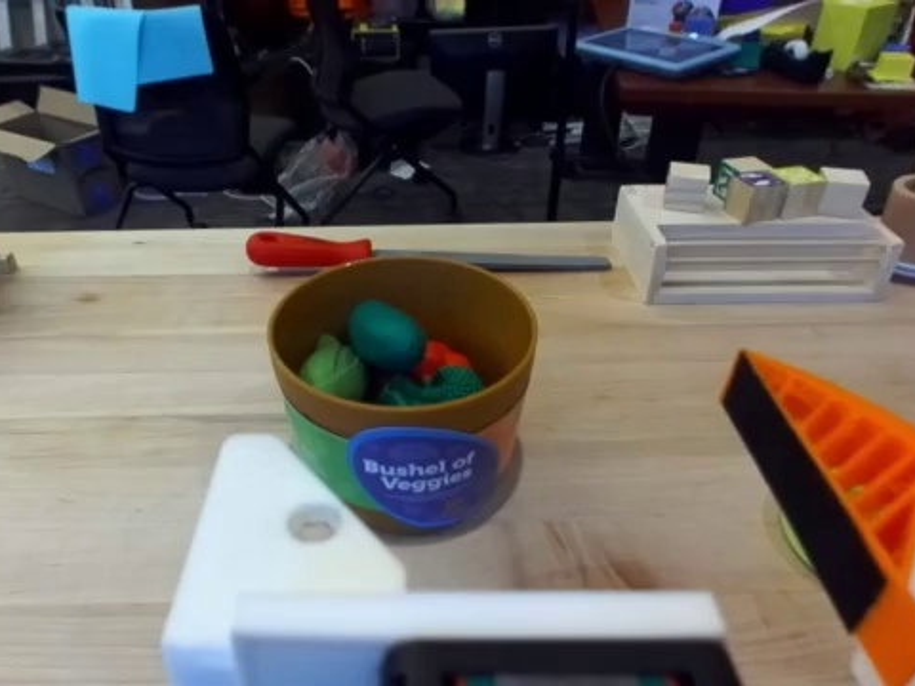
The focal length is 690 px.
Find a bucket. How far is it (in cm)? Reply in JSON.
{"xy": [412, 464], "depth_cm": 32.0}
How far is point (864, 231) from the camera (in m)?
0.534
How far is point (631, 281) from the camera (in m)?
0.574
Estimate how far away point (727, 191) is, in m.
0.557
